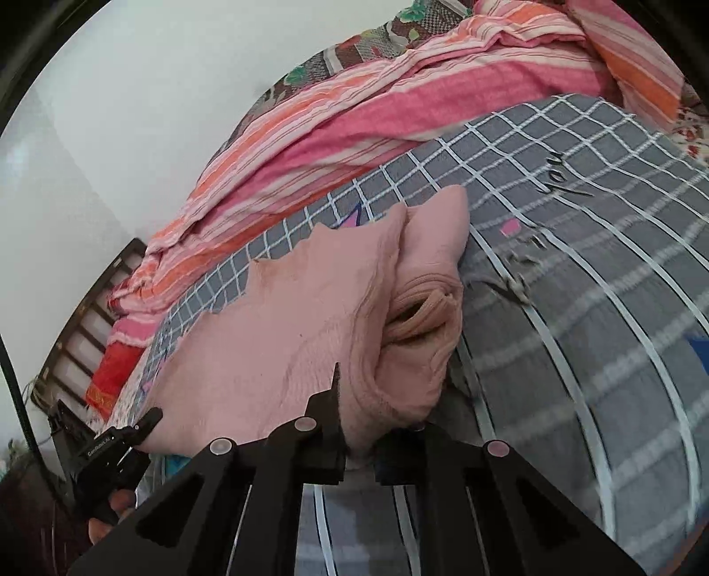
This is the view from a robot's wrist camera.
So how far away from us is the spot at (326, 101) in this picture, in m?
0.331 metres
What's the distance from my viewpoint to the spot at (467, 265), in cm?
17.3 centimetres
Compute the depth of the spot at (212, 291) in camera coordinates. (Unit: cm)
46.9 centimetres
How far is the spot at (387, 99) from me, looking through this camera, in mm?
299 millimetres
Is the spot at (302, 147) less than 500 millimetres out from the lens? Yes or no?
yes
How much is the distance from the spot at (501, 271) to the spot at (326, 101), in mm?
365 millimetres
